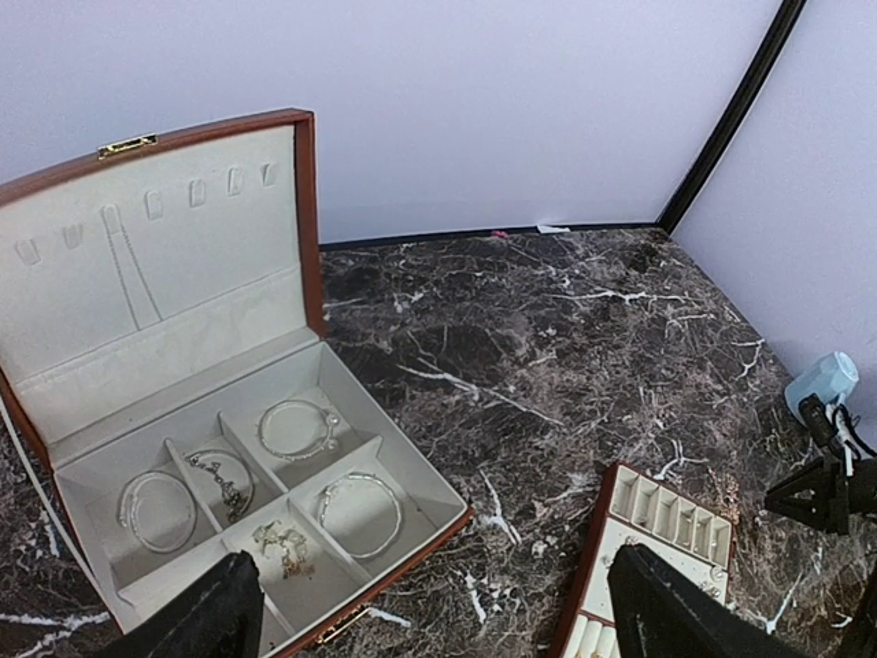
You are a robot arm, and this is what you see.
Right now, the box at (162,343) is 0.26 meters from the gripper tips.
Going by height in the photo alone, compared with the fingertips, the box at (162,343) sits higher.
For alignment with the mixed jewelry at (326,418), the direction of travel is left.
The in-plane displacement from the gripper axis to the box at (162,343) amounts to 0.18 meters left and 0.03 meters down.
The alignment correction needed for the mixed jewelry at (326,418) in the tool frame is 0.08 meters left and 0.13 meters down.
